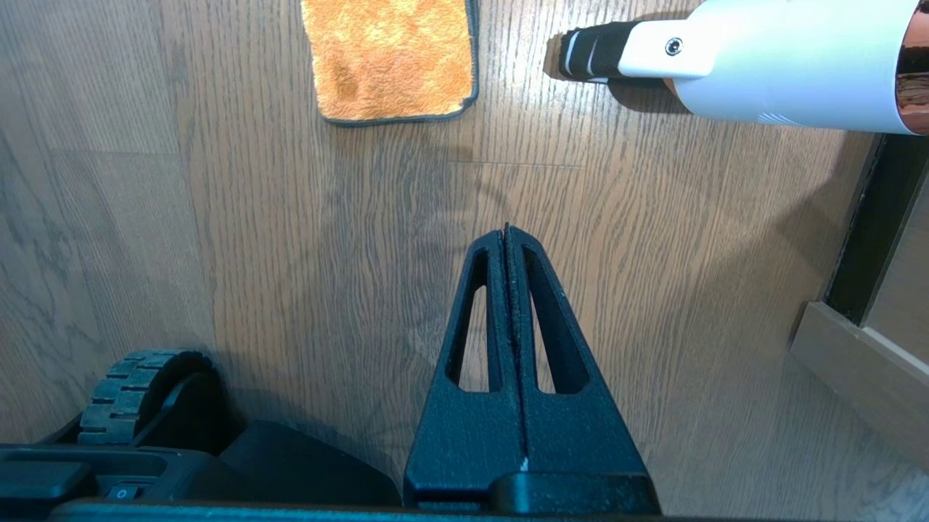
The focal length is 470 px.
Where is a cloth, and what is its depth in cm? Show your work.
Position in the image: (393, 57)
Edge pixels: (312, 63), (476, 61)
Span in the image = sqrt((476 - 312)^2 + (63 - 61)^2) = 164 px
True span ≈ 14.2 cm
Depth = focal length * true span / span in the image = 470 * 14.2 / 164 = 40.7 cm
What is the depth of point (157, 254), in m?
0.474
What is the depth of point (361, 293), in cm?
47.9
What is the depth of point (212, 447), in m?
0.507
